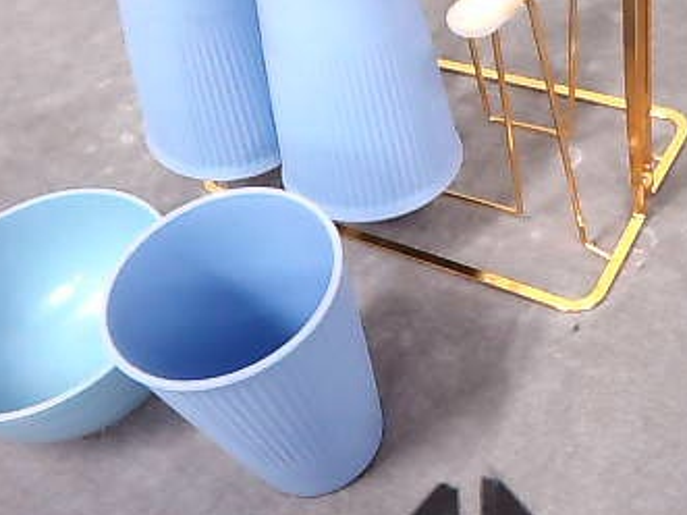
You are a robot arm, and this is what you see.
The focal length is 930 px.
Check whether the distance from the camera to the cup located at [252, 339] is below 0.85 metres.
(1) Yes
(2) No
1

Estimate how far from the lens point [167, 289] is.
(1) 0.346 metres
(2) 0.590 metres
1

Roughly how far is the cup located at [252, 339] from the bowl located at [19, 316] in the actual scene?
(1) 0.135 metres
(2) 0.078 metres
1

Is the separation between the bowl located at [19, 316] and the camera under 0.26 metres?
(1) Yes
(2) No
2

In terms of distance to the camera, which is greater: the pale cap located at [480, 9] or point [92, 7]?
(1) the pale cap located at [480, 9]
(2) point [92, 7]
2

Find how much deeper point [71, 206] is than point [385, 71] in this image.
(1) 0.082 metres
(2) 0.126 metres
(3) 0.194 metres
1

